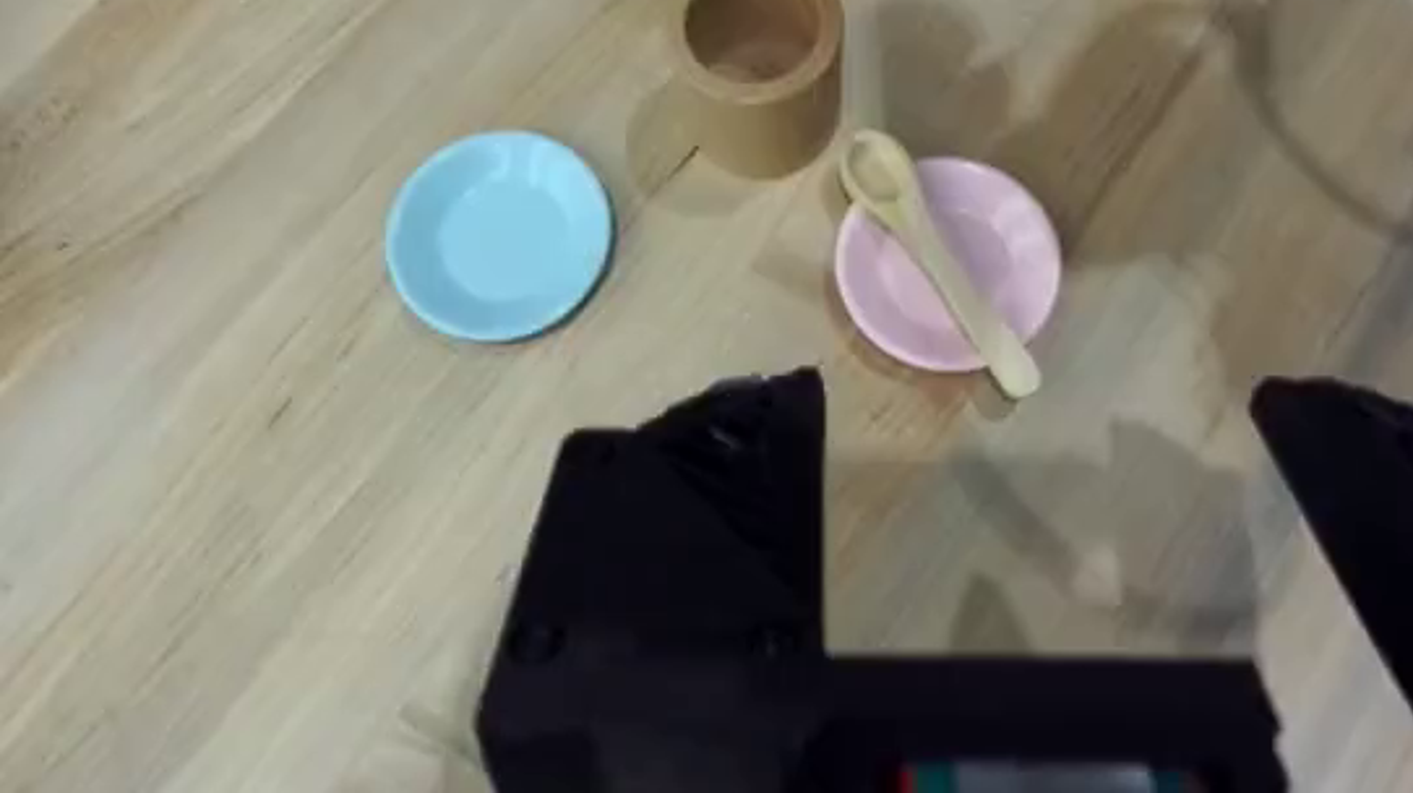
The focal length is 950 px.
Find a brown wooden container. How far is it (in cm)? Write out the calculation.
Location: (762, 19)
Edge pixels: (679, 61), (840, 61)
Size in pixels = 840 − 679 = 161 px
Actual size ≈ 5.2 cm
Distance = focal length × actual size ÷ size in pixels = 950 × 5.2 ÷ 161 = 30.7 cm
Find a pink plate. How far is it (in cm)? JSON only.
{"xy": [994, 220], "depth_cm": 34.3}
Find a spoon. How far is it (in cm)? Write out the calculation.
Location: (877, 165)
Edge pixels: (853, 142), (1038, 378)
Size in pixels = √((1038 − 853)² + (378 − 142)²) = 300 px
Actual size ≈ 10.6 cm
Distance = focal length × actual size ÷ size in pixels = 950 × 10.6 ÷ 300 = 33.6 cm
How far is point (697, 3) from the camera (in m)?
0.31
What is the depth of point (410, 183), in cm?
34.1
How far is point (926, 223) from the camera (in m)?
0.33
